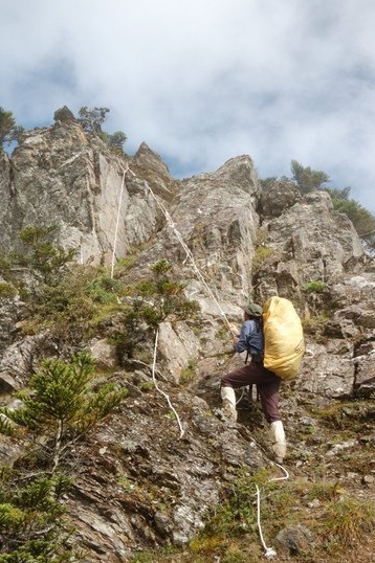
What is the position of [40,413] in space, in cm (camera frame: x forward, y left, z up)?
(532, 170, -153)

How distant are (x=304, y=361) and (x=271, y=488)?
17.9 ft

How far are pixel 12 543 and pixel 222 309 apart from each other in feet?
38.9

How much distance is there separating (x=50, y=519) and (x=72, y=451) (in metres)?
1.50

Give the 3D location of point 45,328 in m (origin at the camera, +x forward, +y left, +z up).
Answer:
(12.67, 3.93, -1.29)

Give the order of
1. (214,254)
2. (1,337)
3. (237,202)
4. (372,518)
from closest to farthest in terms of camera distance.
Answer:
(372,518) → (1,337) → (214,254) → (237,202)

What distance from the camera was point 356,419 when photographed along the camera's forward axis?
910 centimetres

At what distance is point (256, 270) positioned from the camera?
64.8 ft

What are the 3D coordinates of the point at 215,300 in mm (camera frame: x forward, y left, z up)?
(15338, -926, -643)

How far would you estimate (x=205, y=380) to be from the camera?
11.3m

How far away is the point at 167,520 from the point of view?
609cm

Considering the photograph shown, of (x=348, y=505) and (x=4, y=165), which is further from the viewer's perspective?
(x=4, y=165)

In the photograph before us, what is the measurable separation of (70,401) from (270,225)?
21.0 metres

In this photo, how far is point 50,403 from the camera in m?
5.20

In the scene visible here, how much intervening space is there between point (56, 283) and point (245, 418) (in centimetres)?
859

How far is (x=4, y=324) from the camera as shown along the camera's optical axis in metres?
14.8

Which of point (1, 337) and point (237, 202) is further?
point (237, 202)

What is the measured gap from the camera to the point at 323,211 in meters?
24.5

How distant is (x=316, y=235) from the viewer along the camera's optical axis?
2228 centimetres

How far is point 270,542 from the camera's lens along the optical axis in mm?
5616

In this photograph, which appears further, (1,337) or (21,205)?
(21,205)

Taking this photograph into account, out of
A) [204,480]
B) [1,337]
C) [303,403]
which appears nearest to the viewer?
[204,480]

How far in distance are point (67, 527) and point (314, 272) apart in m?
16.0
